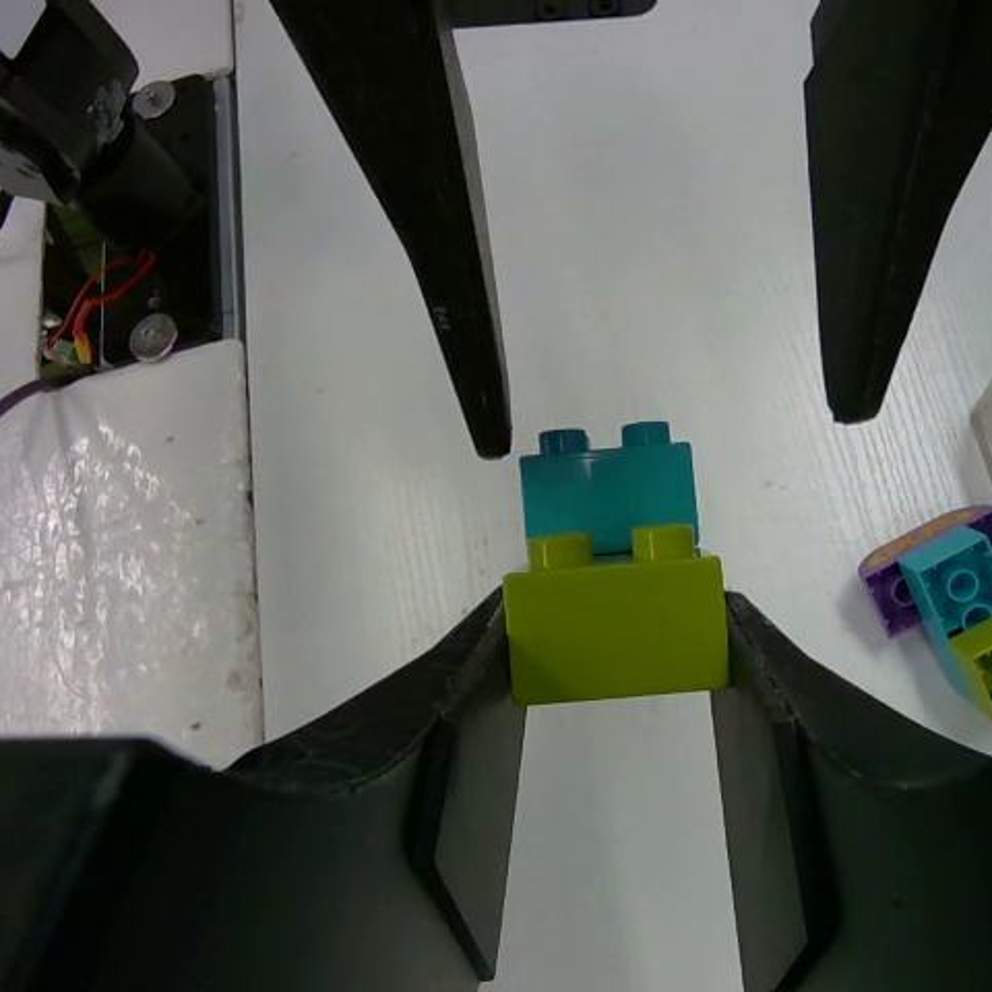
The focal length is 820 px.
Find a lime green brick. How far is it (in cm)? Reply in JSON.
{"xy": [623, 625], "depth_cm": 11.6}
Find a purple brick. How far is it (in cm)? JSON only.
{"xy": [881, 573], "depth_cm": 34.0}
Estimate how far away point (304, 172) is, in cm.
48.7
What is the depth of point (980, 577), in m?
0.327
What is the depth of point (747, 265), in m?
0.420
